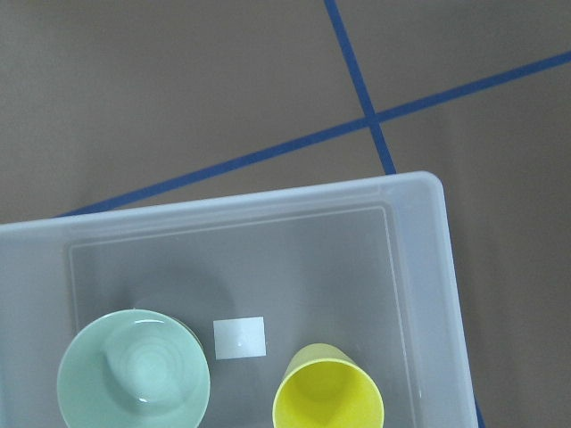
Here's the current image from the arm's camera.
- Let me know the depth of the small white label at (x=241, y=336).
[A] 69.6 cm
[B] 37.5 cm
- [B]
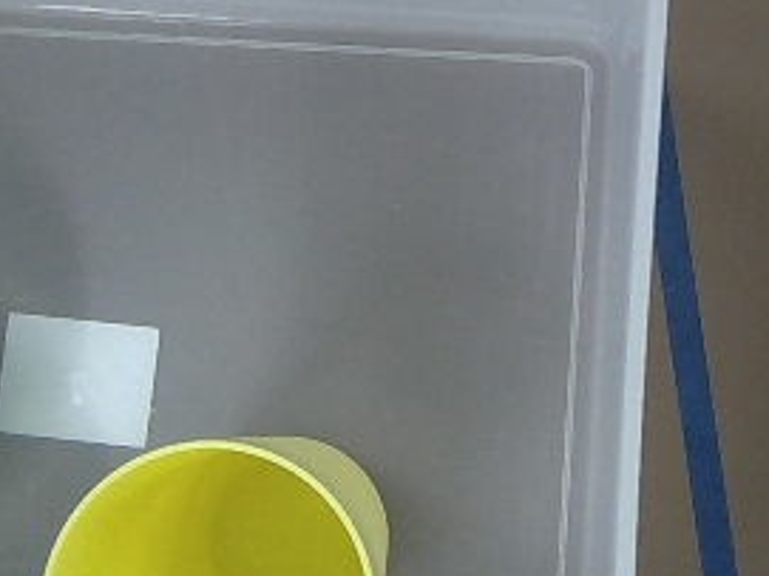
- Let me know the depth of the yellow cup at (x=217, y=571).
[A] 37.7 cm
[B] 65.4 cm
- [A]
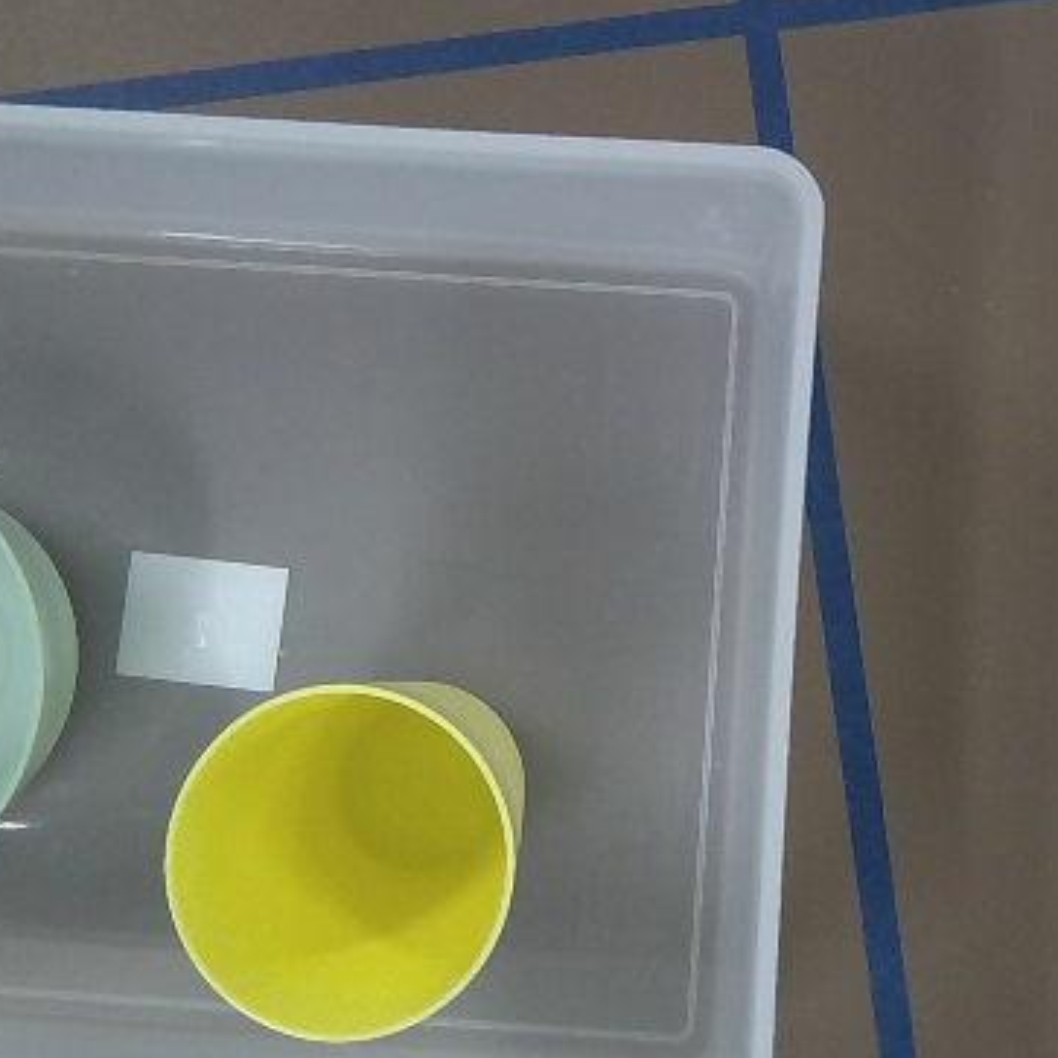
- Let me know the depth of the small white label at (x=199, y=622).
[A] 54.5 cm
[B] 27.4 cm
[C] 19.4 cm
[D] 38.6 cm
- [D]
